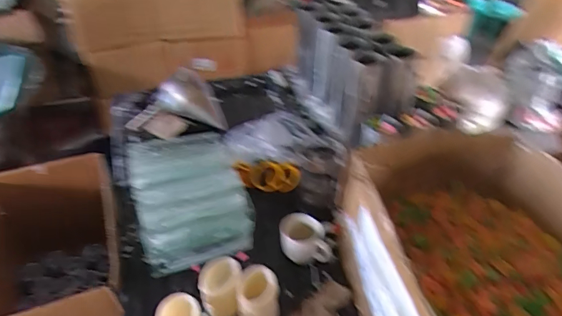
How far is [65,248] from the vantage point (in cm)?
102.3

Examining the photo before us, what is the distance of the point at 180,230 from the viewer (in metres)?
0.76

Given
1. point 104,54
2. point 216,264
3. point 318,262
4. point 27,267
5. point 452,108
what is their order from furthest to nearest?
point 104,54
point 452,108
point 27,267
point 318,262
point 216,264

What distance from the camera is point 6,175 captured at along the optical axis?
0.89 m

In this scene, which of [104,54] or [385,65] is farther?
[104,54]

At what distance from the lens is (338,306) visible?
2.452 feet

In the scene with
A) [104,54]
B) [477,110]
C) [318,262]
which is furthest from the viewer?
[477,110]

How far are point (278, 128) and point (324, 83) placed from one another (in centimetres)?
27.1

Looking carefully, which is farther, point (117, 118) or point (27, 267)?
point (117, 118)

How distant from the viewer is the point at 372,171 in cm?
78.8

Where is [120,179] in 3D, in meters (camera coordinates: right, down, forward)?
(-0.375, 0.050, 0.967)

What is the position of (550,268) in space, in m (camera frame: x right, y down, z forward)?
(0.493, 0.202, 0.759)

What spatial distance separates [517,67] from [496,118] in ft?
1.06

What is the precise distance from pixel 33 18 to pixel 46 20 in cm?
5.7

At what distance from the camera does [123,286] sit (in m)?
0.79

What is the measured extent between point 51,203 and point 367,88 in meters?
0.80

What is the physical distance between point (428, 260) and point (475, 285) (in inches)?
3.29

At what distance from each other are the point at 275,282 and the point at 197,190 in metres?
0.24

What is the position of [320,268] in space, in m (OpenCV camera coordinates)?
(0.078, 0.216, 0.812)

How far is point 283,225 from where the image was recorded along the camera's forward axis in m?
0.84

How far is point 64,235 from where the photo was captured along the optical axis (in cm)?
100.4

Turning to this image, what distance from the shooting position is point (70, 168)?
35.30 inches

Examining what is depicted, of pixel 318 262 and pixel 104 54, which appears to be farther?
pixel 104 54
